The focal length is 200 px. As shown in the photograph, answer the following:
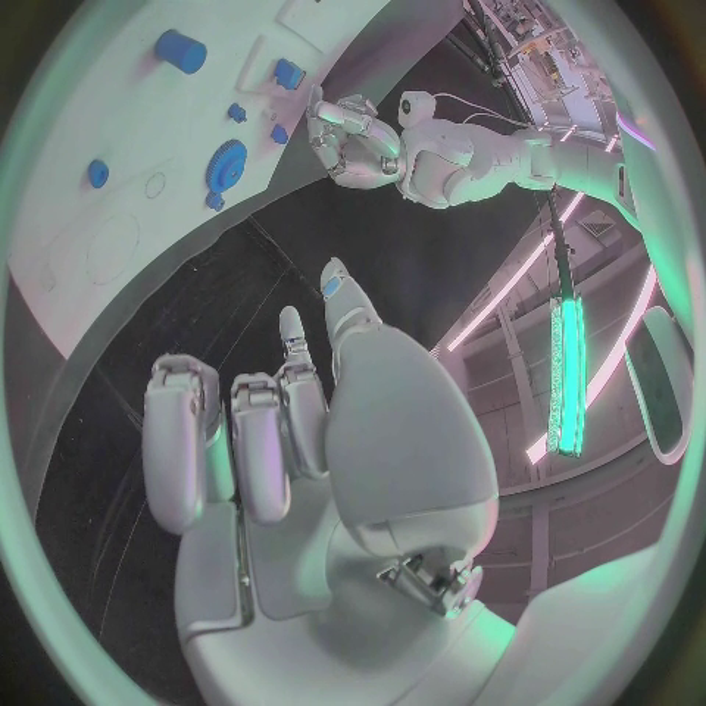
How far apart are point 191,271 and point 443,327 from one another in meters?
1.411

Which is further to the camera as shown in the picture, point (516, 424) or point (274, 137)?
point (516, 424)

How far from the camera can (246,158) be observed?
0.192 m

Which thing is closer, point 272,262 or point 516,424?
point 272,262

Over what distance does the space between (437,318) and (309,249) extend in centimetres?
87.5

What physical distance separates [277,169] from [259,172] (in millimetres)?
60

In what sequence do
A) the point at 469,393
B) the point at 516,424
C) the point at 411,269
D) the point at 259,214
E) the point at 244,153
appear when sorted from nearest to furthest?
the point at 244,153 → the point at 259,214 → the point at 411,269 → the point at 516,424 → the point at 469,393

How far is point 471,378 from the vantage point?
8.483 ft

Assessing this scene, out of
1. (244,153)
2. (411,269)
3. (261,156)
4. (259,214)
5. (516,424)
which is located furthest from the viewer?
(516,424)

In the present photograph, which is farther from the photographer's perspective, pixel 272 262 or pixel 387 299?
pixel 387 299

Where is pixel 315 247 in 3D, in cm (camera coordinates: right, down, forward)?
(-15.1, -40.2, 90.3)

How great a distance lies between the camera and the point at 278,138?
0.219 metres

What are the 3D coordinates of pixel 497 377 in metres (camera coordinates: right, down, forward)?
(2.102, 0.282, 2.299)

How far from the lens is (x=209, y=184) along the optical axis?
173 millimetres

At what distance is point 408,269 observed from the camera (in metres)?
1.037

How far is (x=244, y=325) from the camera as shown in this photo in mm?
749

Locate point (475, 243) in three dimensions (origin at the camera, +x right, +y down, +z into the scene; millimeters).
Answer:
(765, -517, 972)

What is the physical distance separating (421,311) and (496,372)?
6.688ft

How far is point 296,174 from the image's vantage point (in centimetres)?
41.1

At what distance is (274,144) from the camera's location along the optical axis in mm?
243

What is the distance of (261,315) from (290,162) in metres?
0.548

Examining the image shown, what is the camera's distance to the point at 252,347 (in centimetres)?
77.3

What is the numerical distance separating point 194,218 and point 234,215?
0.116 m
